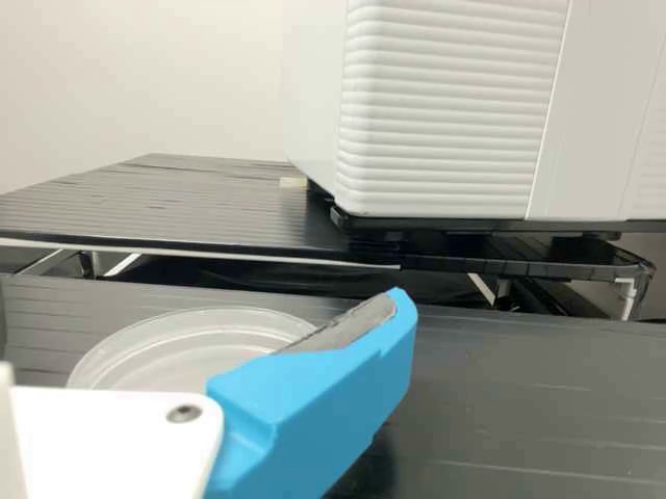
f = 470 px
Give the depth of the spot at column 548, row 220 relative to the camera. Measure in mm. Estimated at 327 mm.
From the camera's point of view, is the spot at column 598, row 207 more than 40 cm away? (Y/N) N
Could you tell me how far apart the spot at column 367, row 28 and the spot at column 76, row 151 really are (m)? I get 0.929 m.
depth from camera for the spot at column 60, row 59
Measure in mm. Maybe 936 mm.
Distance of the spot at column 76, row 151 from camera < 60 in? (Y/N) Y
